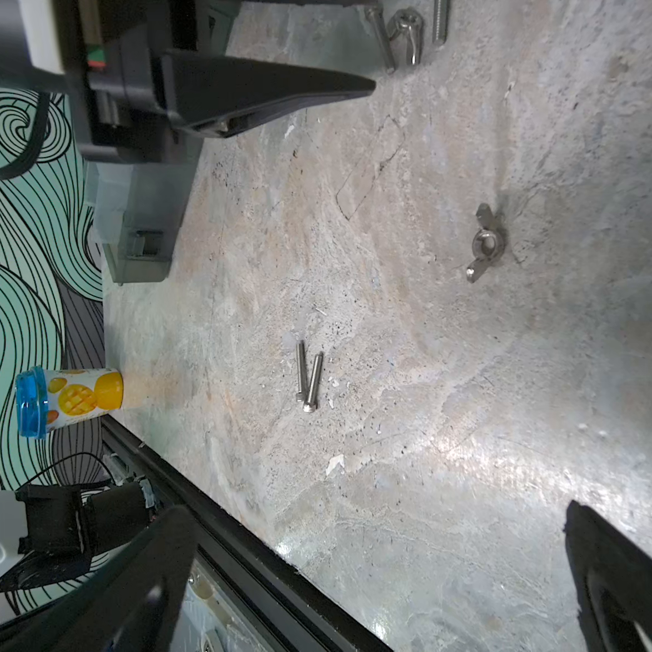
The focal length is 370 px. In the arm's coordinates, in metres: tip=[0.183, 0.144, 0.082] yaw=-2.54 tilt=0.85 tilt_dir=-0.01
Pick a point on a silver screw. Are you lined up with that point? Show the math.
Silver screw: at (317, 366)
Where the gripper would land if it went straight down: (505, 446)
Error right in the image ≈ -0.118 m
Error up in the image ≈ 0.019 m
Image right, in the arm's axes = (cos(yaw), sin(yaw)) = (cos(-2.54), sin(-2.54)) = (-0.824, -0.566)
Image up, in the arm's axes = (-sin(yaw), cos(yaw)) = (0.566, -0.824)
Move = error right * image right + error up * image up = -0.118 * (-0.824, -0.566) + 0.019 * (0.566, -0.824) = (0.108, 0.051) m
Target = tip + move = (0.183, 0.144) + (0.108, 0.051) = (0.291, 0.195) m
Distance to move = sqrt(0.108^2 + 0.051^2) = 0.119 m
Lined up (within 0.02 m)? 0.119 >= 0.02, so no
